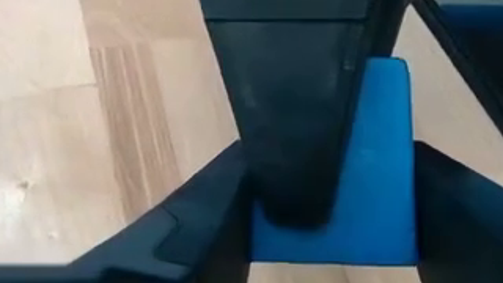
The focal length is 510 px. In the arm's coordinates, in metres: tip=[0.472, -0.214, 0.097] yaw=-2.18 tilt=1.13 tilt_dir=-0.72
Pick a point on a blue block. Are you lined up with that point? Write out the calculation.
Blue block: pixel (368, 233)
Spot straight below the gripper: (328, 173)
Offset right in the image ≈ 0.002 m
Offset up in the image ≈ -0.019 m
Image right, in the arm's axes = (cos(yaw), sin(yaw)) = (cos(-2.18), sin(-2.18)) = (-0.572, -0.820)
Image up, in the arm's axes = (-sin(yaw), cos(yaw)) = (0.820, -0.572)
Move = offset right × image right + offset up × image up = 0.002 × (-0.572, -0.820) + (-0.019) × (0.820, -0.572) = (-0.017, 0.009) m
Goal = tip + move = (0.472, -0.214) + (-0.017, 0.009) = (0.455, -0.205) m
Distance to move = √((-0.017)² + 0.009²) = 0.019 m
Lined up (within 0.02 m)? 0.019 < 0.02, so yes
